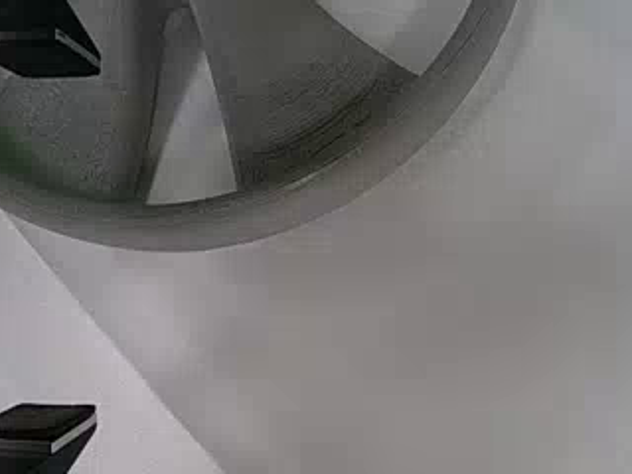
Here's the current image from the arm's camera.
(1) Give the depth of point <216, 447> relative to the camera.
Solution: 7.0 in
(2) What's the z-distance of point <536, 224> from the camera?
Solution: 7.0 in
(3) How much distance separates the camera from point <443, 226>?
Solution: 7.2 in
(4) How far from the camera would you say point <484, 42> is?
Solution: 6.3 in
(5) How far back from the lens is point <253, 449>?
Solution: 6.9 in
